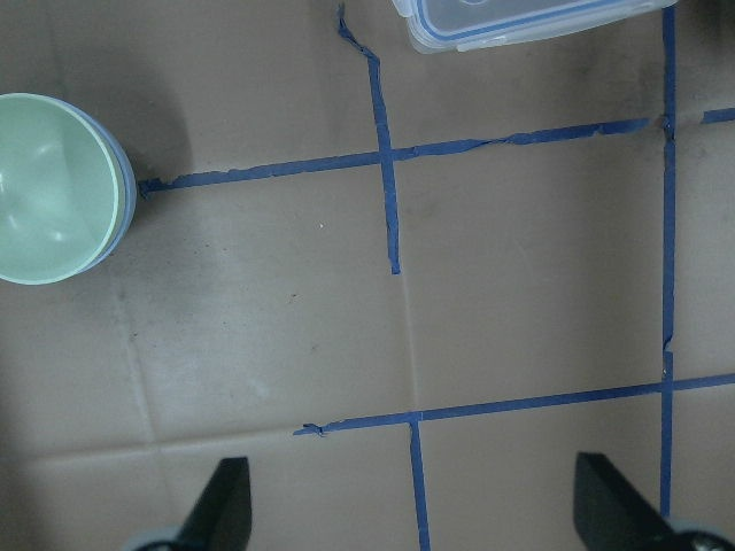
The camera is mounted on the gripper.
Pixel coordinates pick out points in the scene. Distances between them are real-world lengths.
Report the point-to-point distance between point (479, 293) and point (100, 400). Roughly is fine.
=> 36 centimeters
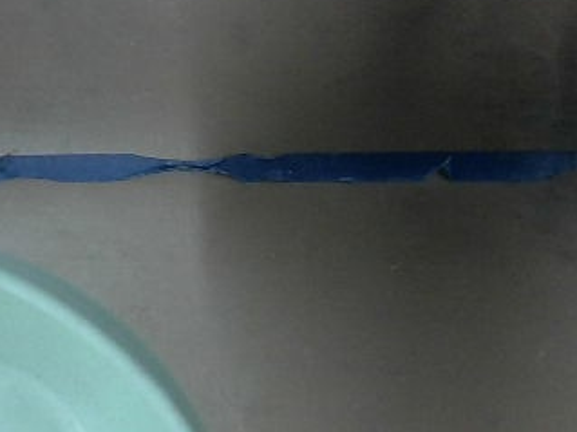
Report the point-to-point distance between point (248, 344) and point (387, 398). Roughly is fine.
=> 5 centimeters
